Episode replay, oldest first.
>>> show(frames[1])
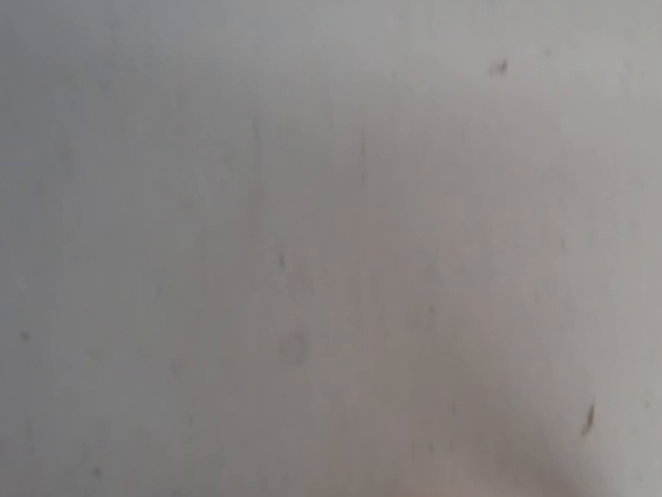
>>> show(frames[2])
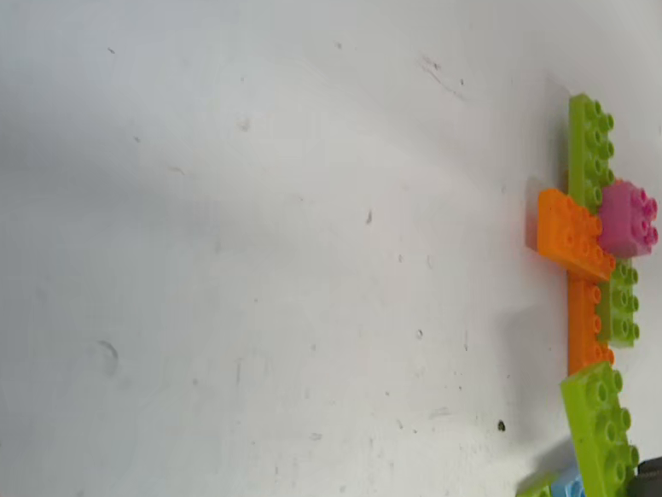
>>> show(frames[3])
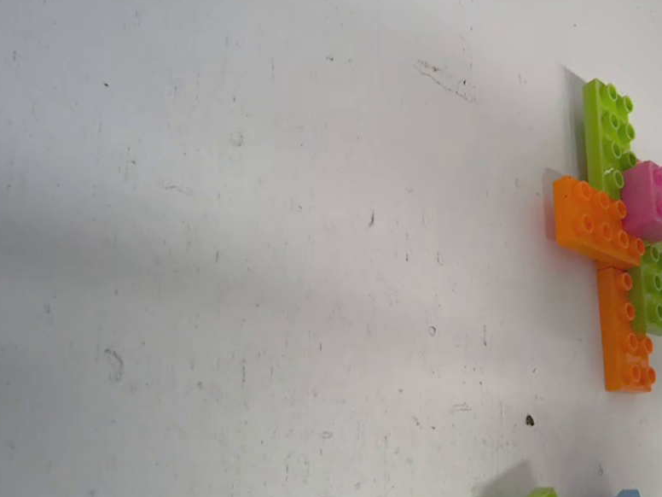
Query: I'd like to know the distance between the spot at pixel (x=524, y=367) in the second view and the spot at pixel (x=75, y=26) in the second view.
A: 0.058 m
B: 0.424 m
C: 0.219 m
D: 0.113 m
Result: C
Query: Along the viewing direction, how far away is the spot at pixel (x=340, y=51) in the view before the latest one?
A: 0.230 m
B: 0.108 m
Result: A
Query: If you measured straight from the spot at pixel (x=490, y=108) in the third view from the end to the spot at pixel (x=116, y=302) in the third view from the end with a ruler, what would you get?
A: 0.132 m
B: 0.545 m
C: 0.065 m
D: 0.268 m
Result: C
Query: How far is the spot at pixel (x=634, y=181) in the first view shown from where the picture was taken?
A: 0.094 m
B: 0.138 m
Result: A
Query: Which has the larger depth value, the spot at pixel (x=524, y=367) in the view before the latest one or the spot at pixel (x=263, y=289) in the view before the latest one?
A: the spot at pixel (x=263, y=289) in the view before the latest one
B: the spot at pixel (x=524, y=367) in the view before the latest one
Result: B
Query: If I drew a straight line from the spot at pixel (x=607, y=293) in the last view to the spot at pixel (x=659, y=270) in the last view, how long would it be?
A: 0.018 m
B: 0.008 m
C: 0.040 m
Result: C
